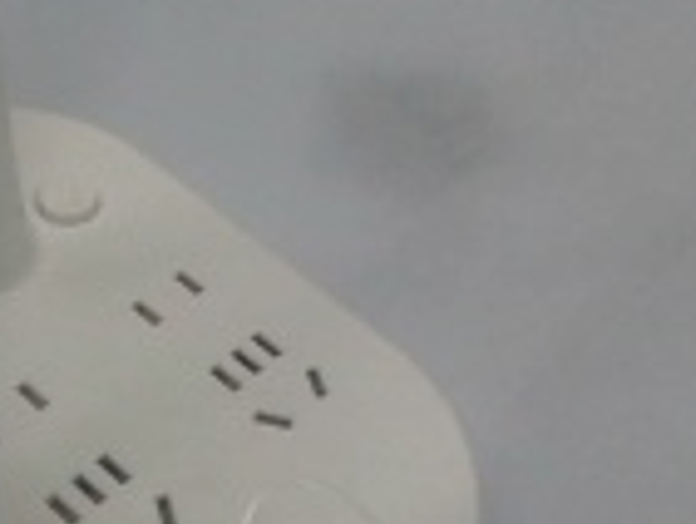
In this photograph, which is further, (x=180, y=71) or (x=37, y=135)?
(x=180, y=71)

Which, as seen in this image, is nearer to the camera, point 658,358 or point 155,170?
point 155,170

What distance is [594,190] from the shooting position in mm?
329

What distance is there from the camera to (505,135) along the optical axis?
0.340 meters

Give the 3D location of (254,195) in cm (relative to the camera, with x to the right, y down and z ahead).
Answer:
(-2.6, -1.8, 30.9)

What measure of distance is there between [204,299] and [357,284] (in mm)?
61

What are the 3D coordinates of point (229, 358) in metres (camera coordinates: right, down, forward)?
(-0.025, 0.021, 0.232)

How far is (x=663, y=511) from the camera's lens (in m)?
0.258

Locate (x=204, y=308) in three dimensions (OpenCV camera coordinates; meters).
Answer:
(-0.032, 0.011, 0.241)

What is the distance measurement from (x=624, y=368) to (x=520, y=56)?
128 millimetres

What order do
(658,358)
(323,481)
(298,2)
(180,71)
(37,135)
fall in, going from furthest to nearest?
(298,2)
(180,71)
(658,358)
(37,135)
(323,481)

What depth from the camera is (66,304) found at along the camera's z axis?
0.236m

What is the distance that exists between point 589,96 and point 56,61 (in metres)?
0.169

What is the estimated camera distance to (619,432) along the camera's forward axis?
0.891ft

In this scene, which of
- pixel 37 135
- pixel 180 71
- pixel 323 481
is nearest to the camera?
pixel 323 481

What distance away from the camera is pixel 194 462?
0.704ft

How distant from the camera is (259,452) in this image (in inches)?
8.60

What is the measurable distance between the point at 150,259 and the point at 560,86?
0.171 m

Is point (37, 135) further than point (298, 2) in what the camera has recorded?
No

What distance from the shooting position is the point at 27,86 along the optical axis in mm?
325

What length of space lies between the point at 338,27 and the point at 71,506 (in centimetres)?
20.7

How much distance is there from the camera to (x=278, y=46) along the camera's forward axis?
35.2cm

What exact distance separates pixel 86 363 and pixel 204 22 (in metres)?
0.162
